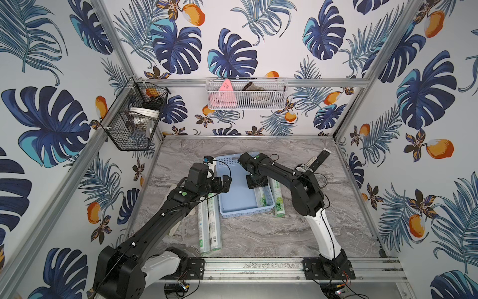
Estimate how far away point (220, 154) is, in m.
1.142
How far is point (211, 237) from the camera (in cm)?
80.1
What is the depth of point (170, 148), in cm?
117.7
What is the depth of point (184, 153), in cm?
115.4
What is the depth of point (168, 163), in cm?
110.2
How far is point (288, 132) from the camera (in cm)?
126.5
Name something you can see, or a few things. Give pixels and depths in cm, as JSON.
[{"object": "white container in wire basket", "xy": [148, 121], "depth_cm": 81.9}]
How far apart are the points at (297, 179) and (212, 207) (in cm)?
45.4
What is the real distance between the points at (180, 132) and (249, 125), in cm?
47.4
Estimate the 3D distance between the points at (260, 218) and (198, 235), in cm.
29.7
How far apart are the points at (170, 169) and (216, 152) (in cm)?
28.6
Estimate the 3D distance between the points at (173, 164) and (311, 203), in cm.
80.9
